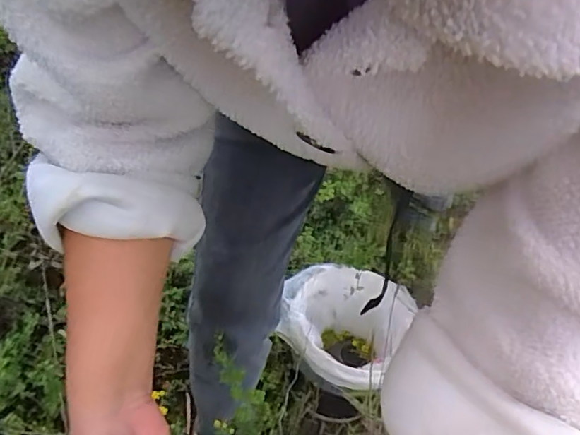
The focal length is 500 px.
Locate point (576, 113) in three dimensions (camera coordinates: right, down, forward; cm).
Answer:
(9.9, -3.6, 17.2)

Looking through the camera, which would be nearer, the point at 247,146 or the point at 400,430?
the point at 400,430

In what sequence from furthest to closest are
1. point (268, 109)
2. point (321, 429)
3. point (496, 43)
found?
point (321, 429), point (268, 109), point (496, 43)

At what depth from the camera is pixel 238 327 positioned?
596 millimetres

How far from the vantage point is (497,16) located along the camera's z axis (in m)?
0.137

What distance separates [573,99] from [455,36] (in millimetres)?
55

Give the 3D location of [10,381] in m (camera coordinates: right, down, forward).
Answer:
(-0.333, 0.196, 0.597)

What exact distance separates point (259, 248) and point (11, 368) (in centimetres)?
33.0

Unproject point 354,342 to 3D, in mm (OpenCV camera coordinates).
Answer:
(141, 270, 1083)

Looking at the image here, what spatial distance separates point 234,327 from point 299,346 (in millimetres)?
292

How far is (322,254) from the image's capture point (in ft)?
4.219

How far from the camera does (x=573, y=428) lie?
199 millimetres

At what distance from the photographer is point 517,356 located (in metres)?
0.211

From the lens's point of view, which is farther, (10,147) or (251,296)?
(10,147)

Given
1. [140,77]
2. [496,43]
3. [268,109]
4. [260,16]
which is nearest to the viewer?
[496,43]

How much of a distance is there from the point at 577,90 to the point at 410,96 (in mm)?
88

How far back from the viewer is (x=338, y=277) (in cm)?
98.1

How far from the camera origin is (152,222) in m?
0.333

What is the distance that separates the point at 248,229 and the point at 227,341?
141mm

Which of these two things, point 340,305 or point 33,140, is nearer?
point 33,140

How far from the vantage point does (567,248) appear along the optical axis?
19.3 cm

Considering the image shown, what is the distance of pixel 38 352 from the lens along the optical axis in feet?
2.102

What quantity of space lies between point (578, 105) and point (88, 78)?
0.243 m
